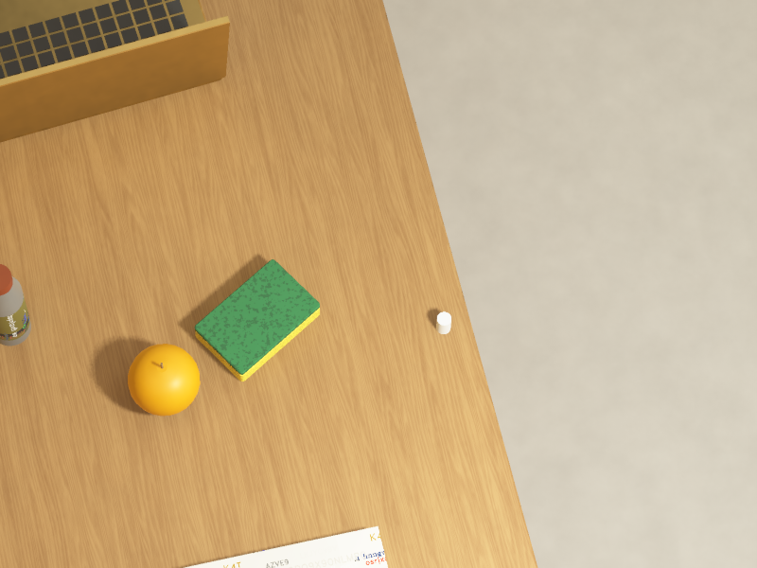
Input: Quick sanity check: the spot at pixel (730,68) more than 20 feet out from the camera? Yes or no?
Output: no
Input: Taking depth into account, what's the distance between the sponge at (257,320) and the cap at (444,323)?
Output: About 0.6 feet.
Input: Tell me the distance between the camera and the spot at pixel (42,128).
Output: Roughly 9.5 feet from the viewpoint.
Input: Estimate how far from the lens the sponge at (257,320) is.
Output: Its depth is about 9.1 feet.
Input: How far is the cap at (444,323) from me, looking through this camera?
Output: The cap at (444,323) sits about 9.1 feet away.
Input: Is the distance from the camera to the spot at pixel (430,476) greater than the distance to the spot at pixel (735,138)? Yes or no?
Output: no
